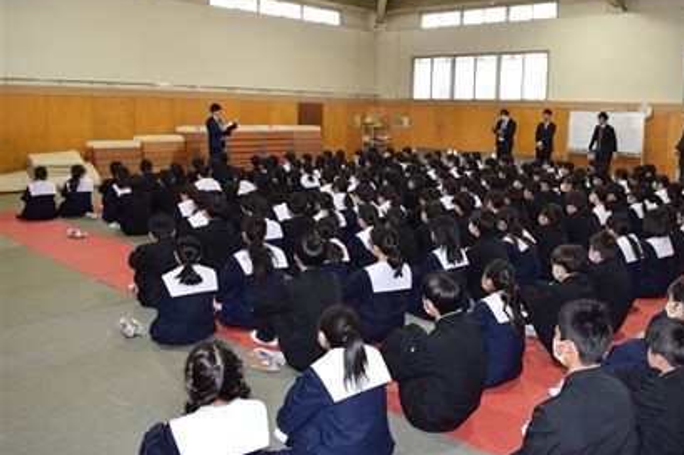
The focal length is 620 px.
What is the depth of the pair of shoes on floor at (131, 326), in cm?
493.9
